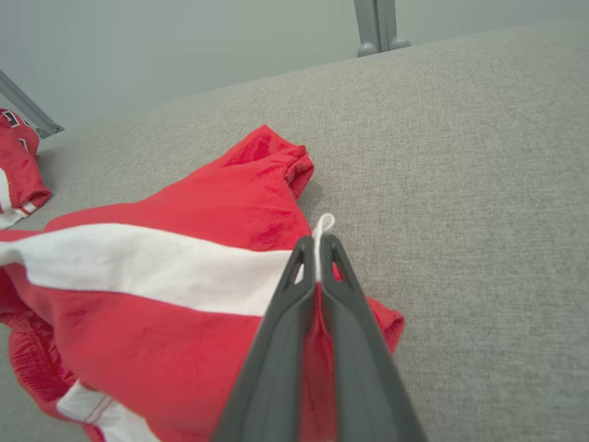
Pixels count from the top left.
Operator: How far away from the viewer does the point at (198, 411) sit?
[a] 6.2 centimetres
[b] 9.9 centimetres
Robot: b
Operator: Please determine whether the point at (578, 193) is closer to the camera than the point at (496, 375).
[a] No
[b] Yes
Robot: a
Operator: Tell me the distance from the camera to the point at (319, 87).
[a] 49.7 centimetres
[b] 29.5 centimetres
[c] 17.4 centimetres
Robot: b
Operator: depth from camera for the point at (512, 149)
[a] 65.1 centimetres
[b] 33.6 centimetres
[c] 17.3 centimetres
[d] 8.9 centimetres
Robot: c
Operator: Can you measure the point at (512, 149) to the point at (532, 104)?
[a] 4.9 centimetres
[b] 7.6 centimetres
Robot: a
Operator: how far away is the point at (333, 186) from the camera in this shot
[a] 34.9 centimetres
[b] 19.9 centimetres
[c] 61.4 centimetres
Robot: b
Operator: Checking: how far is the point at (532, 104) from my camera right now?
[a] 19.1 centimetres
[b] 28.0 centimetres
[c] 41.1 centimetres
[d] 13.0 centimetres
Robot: a
